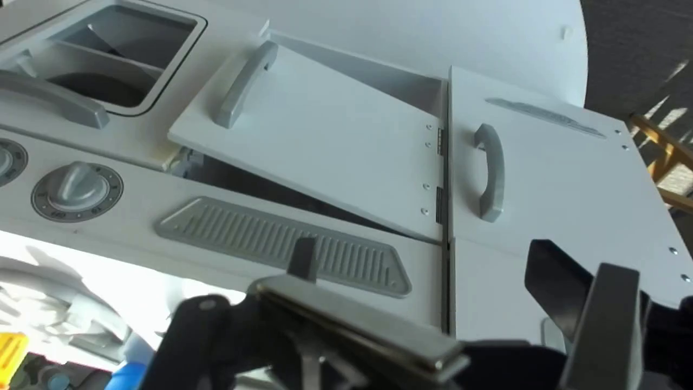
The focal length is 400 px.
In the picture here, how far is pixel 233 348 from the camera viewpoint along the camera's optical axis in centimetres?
10.2

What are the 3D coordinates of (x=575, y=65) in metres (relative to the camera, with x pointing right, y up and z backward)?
(0.312, 0.181, -0.545)

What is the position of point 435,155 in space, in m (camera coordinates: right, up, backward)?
(0.090, 0.042, -0.408)

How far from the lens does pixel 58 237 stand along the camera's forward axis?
0.270 meters

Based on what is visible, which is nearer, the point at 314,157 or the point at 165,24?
the point at 314,157

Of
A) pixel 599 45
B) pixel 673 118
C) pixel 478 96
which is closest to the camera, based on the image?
pixel 478 96

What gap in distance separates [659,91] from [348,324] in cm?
158.1

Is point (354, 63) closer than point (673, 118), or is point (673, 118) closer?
point (354, 63)

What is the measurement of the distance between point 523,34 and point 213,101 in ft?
1.398

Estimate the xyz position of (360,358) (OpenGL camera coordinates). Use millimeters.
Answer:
(3, -35, -86)

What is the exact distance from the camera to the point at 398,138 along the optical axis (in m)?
0.403

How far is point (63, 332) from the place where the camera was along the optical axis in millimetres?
349

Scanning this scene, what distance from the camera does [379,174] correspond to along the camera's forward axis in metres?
0.360

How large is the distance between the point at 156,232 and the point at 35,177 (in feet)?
0.343

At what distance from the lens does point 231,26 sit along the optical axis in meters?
0.494

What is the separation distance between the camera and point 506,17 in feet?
1.729

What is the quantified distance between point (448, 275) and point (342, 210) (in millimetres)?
100

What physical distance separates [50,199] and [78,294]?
0.076m

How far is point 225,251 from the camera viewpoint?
0.949ft

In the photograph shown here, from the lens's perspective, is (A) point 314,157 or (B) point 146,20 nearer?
(A) point 314,157

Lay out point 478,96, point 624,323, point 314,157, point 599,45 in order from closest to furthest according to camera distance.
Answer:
point 624,323
point 314,157
point 478,96
point 599,45

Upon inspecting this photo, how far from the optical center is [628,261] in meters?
0.362

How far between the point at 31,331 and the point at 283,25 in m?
0.481
